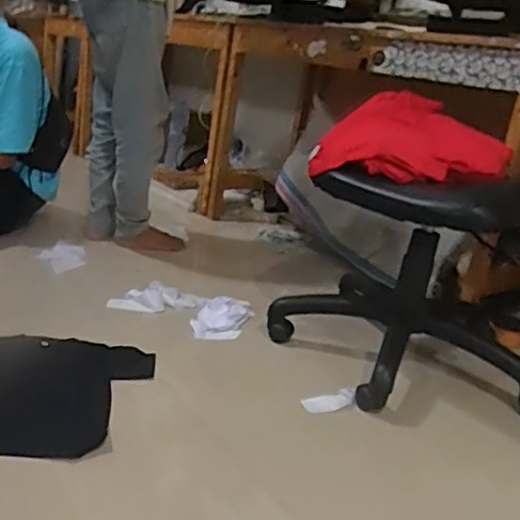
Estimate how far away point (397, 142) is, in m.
1.343
